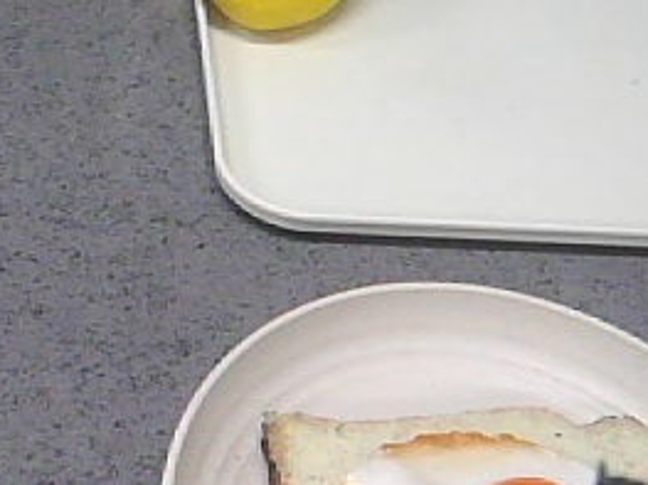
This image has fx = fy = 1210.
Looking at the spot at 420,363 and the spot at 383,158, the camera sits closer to the spot at 420,363.
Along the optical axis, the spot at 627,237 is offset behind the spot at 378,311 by 72 millimetres.
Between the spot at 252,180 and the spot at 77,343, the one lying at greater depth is the spot at 252,180.
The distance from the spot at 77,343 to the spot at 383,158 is 159 millimetres.
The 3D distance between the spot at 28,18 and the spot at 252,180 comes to 132 millimetres.
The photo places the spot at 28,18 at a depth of 513 millimetres.
